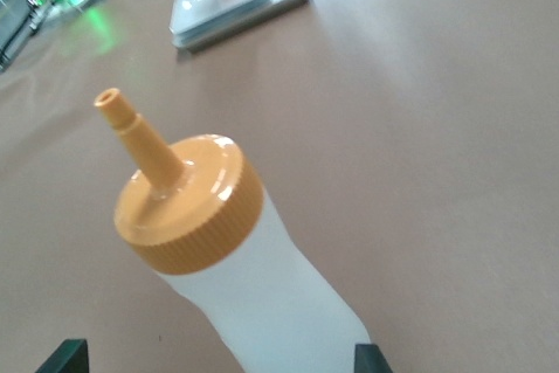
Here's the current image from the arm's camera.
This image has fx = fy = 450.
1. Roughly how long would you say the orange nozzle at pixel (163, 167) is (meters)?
0.037 meters
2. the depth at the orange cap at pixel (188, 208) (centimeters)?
14.3 centimeters
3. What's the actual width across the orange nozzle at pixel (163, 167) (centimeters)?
1.0 centimeters
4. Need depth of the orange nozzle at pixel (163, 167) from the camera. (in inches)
5.9 inches
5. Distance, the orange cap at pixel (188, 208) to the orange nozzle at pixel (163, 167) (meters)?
0.018 meters
